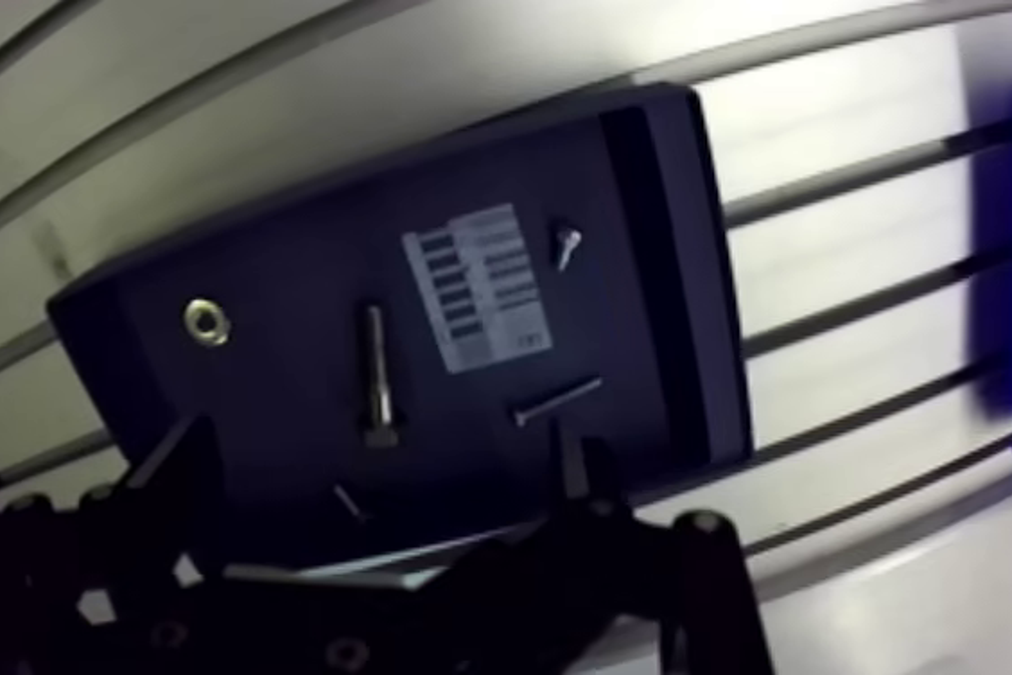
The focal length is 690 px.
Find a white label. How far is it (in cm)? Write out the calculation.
Position in the image: (469, 259)
Opposite edges: (456, 219), (502, 359)
Apparent size = sqrt((502 - 456)^2 + (359 - 219)^2) = 147 px
Physical size: about 4.9 cm
Depth = focal length * physical size / apparent size = 690 * 4.9 / 147 = 23.0 cm
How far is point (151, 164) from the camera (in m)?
0.201
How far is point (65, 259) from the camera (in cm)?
21.3
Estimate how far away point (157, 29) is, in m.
0.180
